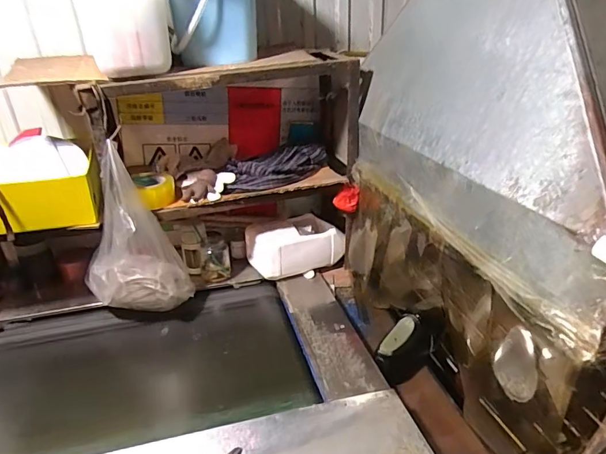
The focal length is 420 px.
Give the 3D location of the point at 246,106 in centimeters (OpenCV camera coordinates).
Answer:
(-15.6, -33.2, 116.4)

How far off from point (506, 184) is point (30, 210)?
0.89 meters

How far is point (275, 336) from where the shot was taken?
98.3 cm

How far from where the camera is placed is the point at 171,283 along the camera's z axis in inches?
40.56

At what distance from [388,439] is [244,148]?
35.33 inches

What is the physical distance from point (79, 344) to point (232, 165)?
0.57 m

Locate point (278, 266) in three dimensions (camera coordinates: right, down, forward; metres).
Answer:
(-0.067, 0.110, 1.172)

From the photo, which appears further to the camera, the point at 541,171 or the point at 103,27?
the point at 103,27

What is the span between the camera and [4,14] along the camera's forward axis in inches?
39.78

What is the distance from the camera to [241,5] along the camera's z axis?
0.92 m

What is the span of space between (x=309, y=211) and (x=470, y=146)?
2.339 feet

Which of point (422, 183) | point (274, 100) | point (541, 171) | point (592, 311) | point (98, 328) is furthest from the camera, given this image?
point (274, 100)

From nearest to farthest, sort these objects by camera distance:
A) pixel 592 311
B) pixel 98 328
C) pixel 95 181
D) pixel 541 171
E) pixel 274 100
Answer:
pixel 592 311
pixel 541 171
pixel 95 181
pixel 98 328
pixel 274 100

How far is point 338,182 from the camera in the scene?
3.577 feet

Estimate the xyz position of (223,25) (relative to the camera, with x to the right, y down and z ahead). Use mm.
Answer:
(-176, -446, 934)

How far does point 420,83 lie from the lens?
2.861 ft

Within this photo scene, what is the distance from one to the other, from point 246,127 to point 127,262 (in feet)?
1.69

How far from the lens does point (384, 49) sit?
3.354ft

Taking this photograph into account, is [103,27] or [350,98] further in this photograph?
[350,98]

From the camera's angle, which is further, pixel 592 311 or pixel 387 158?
pixel 387 158

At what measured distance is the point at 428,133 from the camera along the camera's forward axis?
79.5 centimetres

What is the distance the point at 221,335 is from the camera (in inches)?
39.62

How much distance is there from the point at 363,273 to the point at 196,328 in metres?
0.47
